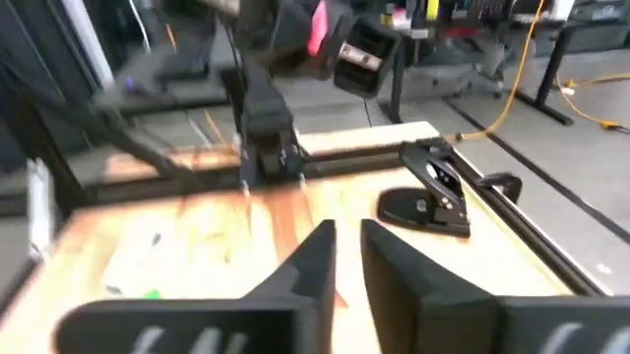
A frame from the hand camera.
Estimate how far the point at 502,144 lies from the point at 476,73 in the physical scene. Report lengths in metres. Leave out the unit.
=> 1.09
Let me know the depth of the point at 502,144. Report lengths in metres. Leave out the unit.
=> 2.40
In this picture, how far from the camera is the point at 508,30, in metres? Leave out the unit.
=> 2.13
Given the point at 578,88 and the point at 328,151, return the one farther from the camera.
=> point at 578,88
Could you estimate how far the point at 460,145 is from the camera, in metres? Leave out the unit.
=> 2.40
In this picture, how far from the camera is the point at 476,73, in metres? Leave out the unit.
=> 3.15
